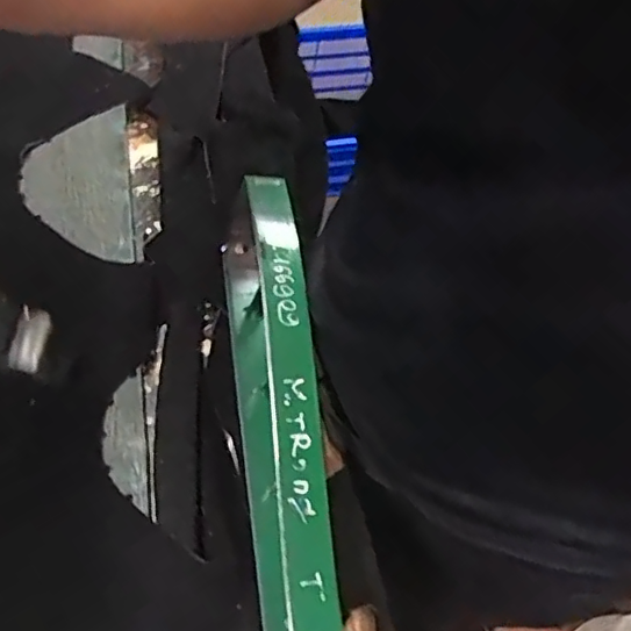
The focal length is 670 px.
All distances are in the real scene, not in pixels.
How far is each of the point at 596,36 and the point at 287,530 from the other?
311mm

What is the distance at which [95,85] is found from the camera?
613mm

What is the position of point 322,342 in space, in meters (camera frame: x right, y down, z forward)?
(0.003, 0.017, 0.432)

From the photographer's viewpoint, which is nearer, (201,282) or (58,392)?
(58,392)

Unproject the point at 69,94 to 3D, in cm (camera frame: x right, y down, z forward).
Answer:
(-23.0, -20.7, 59.5)

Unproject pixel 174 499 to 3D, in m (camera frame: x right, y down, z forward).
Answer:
(-0.099, 0.129, 0.463)

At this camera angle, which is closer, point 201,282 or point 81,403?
point 81,403

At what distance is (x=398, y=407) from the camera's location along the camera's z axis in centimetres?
35.9

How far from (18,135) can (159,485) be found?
34.0 centimetres

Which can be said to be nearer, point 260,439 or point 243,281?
point 260,439

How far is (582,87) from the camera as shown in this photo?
0.638 ft

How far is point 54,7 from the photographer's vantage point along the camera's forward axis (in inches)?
10.45

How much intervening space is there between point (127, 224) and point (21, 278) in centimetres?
11.1

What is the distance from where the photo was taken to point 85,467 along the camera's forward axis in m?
0.47

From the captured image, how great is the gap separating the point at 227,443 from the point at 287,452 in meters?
0.10

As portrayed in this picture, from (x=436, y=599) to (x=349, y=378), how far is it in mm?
232

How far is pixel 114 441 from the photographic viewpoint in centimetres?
47.4

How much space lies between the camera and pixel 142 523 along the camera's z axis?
45.2cm

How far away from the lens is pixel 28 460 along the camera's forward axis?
1.508 ft

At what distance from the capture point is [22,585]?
421 millimetres

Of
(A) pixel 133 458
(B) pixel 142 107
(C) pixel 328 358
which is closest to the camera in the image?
(C) pixel 328 358

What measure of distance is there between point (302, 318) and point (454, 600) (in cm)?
25.4

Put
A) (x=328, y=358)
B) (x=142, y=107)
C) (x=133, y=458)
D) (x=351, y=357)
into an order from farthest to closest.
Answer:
(x=142, y=107)
(x=133, y=458)
(x=328, y=358)
(x=351, y=357)
